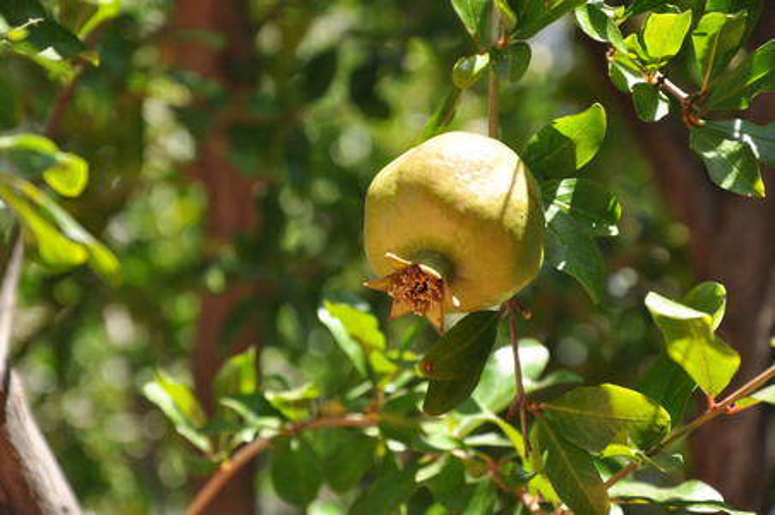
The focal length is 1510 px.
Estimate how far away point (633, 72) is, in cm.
61.3
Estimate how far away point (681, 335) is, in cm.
57.0
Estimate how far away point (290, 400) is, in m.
0.79
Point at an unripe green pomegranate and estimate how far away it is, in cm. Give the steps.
Position in the image: (453, 227)
Edge pixels: (391, 318), (513, 153)
Size in pixels = √((513 − 391)² + (318 − 153)²) = 205 px
Real size ≈ 7.6 cm
Depth = focal length × real size / size in pixels = 1510 × 7.6 / 205 = 56.0 cm
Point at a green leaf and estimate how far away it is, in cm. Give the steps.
Position in the image: (607, 418)
Edge pixels: (544, 412), (669, 421)
Size in pixels = √((669 − 544)² + (421 − 412)²) = 125 px
Real size ≈ 5.0 cm
Depth = focal length × real size / size in pixels = 1510 × 5.0 / 125 = 60.4 cm
